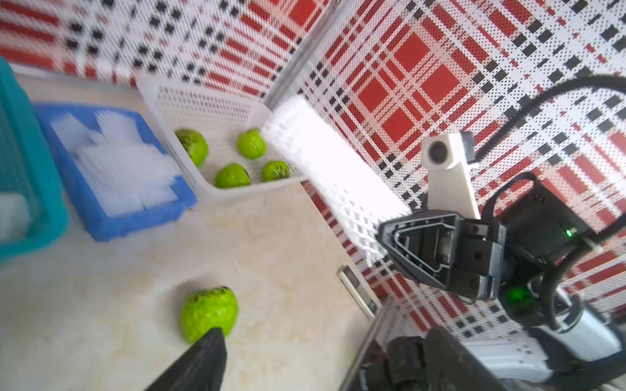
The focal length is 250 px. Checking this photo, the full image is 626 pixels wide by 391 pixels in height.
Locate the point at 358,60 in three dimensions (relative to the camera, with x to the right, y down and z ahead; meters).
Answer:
(0.138, -0.379, 0.744)

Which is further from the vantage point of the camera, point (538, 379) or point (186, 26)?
point (186, 26)

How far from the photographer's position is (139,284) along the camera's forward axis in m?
0.36

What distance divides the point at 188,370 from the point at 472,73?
29.99 inches

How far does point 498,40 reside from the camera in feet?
1.87

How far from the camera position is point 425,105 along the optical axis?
0.67 meters

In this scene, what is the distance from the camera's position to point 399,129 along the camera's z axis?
0.70 metres

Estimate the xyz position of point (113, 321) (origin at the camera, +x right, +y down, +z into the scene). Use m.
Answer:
(-0.243, 0.144, 0.314)

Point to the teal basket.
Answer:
[2,154]

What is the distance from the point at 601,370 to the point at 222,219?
649 millimetres

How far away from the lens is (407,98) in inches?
27.03

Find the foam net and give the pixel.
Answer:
(322, 160)

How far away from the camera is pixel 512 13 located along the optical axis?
1.812 feet

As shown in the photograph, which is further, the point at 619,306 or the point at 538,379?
the point at 619,306

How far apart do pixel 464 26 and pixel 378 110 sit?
0.27 meters

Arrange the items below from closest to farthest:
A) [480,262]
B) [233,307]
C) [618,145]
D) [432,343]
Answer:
1. [432,343]
2. [480,262]
3. [233,307]
4. [618,145]

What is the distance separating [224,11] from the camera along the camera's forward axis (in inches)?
23.38

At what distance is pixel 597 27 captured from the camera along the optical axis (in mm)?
486

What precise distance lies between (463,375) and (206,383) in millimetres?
80
